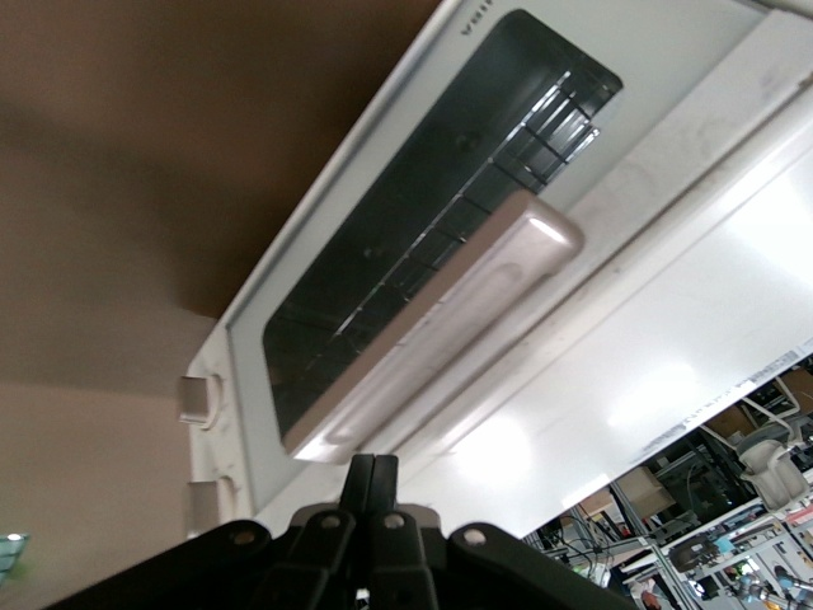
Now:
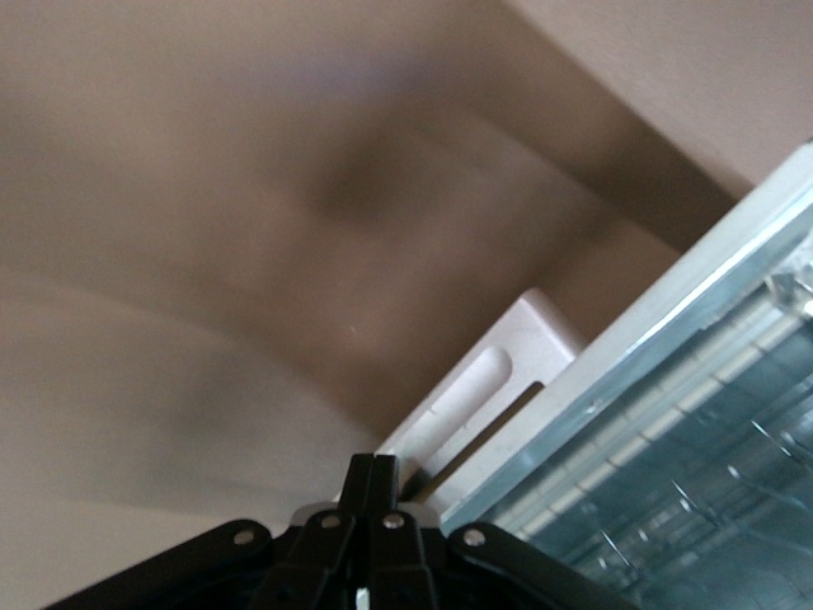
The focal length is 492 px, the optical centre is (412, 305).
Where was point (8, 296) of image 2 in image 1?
out of view
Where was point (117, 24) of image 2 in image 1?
out of view
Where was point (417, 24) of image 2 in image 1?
out of view
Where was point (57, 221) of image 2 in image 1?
out of view
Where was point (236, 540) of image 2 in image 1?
on the gripper
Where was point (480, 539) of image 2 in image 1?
on the gripper
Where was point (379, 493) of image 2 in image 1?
on the gripper
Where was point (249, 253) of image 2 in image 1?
out of view
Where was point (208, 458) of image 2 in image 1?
out of view
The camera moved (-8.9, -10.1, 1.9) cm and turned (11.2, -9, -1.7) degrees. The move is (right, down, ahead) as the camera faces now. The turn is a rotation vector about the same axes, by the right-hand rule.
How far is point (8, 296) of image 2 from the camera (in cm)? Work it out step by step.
Same point in image 1: out of view, so can't triangulate
Depth ≈ 18.5 cm
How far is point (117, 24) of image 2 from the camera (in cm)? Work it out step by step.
Same point in image 1: out of view, so can't triangulate
Depth ≈ 14.4 cm
